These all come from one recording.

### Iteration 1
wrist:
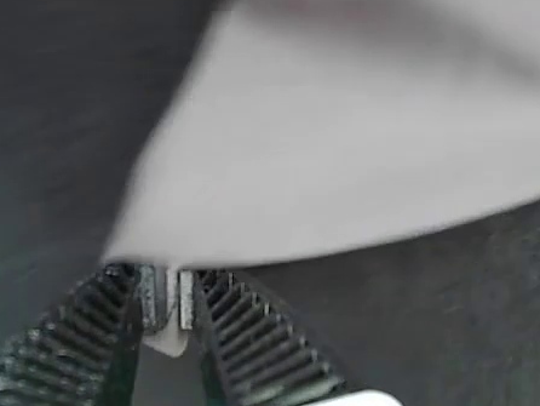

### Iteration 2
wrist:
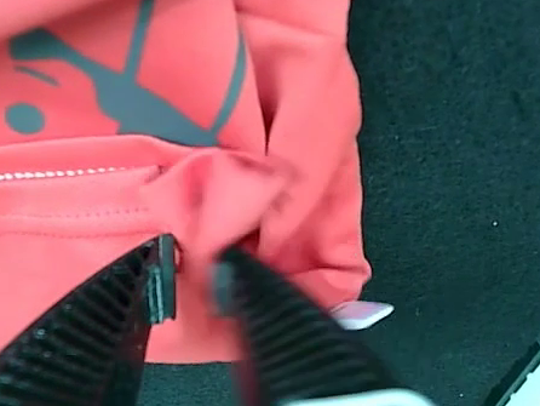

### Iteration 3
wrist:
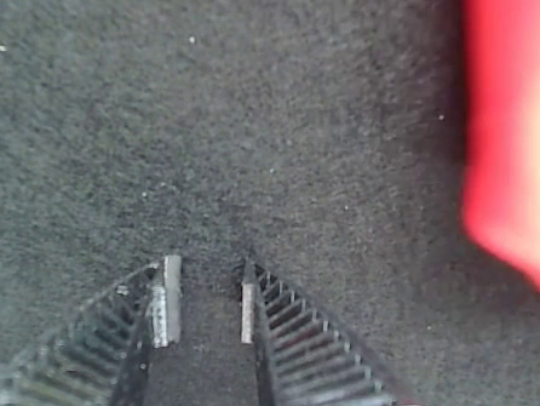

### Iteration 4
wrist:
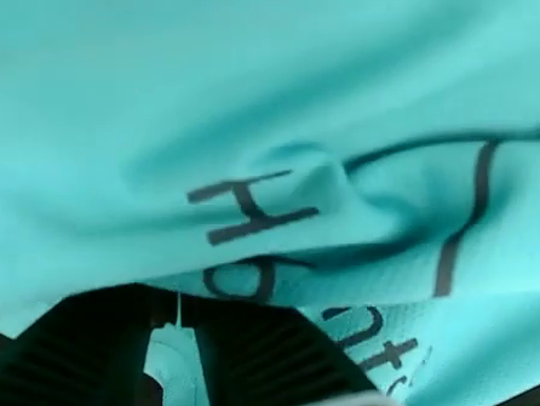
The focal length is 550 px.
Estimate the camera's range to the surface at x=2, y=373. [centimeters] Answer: 8.4
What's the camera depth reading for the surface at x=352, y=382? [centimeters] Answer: 8.8
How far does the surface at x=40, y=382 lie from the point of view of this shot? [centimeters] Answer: 8.4
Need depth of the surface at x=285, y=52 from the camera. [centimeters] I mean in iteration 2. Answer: 11.3
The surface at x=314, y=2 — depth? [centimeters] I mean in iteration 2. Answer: 10.9
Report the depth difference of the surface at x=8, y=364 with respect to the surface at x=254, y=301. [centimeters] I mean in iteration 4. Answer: -2.3
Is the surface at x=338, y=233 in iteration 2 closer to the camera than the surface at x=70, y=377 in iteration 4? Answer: No.
